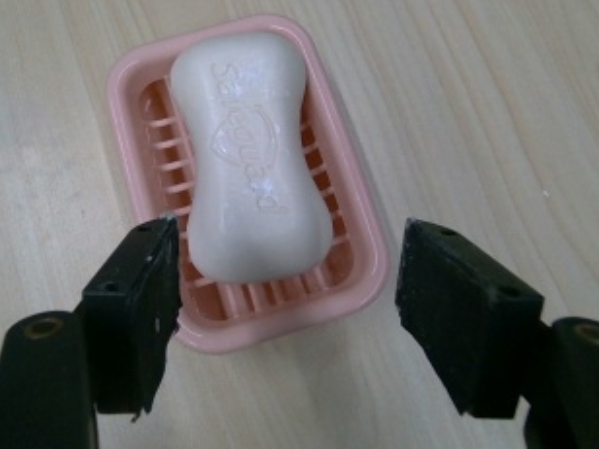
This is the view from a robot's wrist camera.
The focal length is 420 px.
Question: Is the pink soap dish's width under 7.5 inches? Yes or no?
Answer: Yes.

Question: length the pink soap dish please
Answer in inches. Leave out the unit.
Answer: 4.5

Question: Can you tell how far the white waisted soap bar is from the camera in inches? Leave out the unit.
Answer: 5.3

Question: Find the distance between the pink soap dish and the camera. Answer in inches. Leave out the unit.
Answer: 6.0

